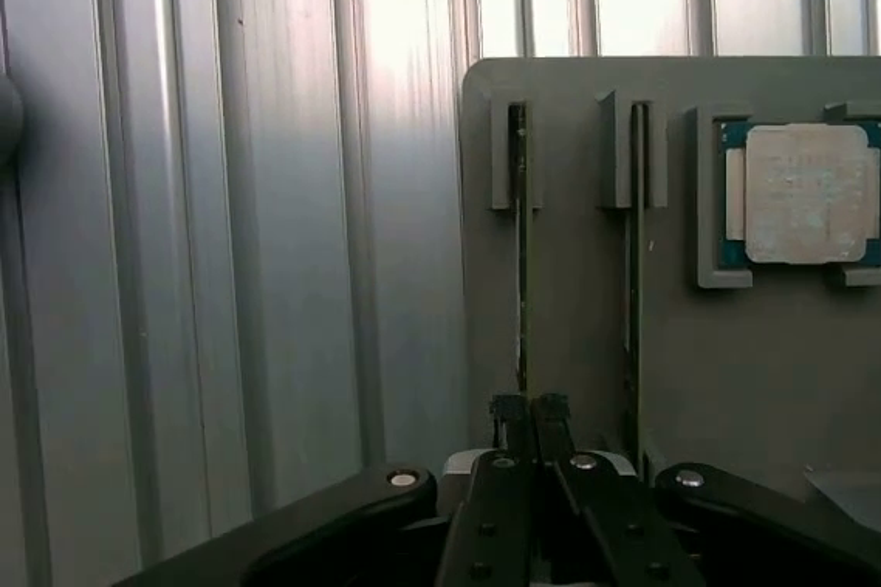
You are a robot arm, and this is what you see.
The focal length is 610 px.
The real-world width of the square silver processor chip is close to 4.3 cm.
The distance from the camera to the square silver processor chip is 18.7 cm.
